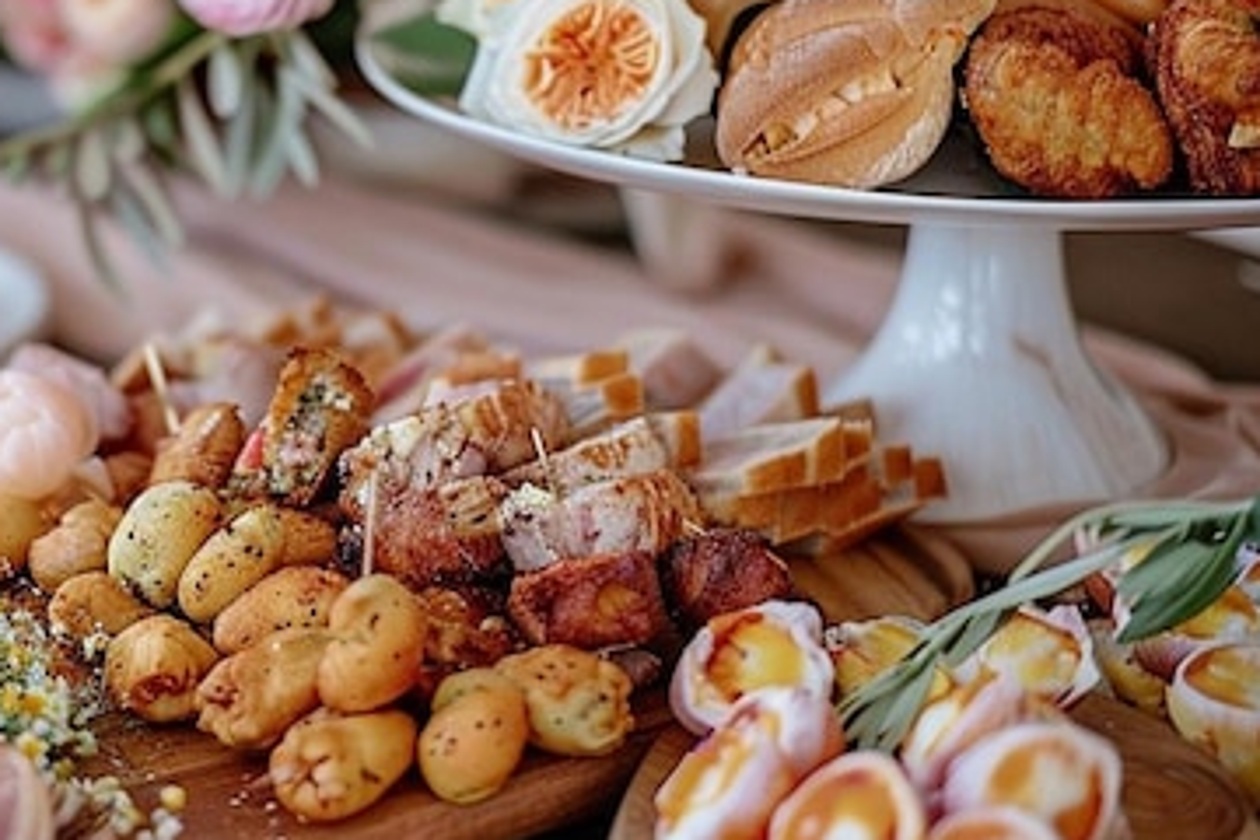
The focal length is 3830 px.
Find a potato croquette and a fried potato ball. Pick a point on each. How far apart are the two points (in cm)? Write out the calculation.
Potato croquette: pixel (1251, 71), depth ≈ 93.2 cm
Fried potato ball: pixel (1065, 106), depth ≈ 94.3 cm
Gap across the image ≈ 4.4 cm
Depth gap = 94.3 - 93.2 = 1.1 cm
Straight-line distance = √(gap across the image² + depth gap²) = √(4.4² + 1.1²) = 4.5 cm
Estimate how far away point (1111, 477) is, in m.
1.059
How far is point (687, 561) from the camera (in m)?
0.940
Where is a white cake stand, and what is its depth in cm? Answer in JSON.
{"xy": [946, 302], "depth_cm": 106.9}
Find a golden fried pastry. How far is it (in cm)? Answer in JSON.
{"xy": [852, 75], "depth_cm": 95.9}
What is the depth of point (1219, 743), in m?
0.891
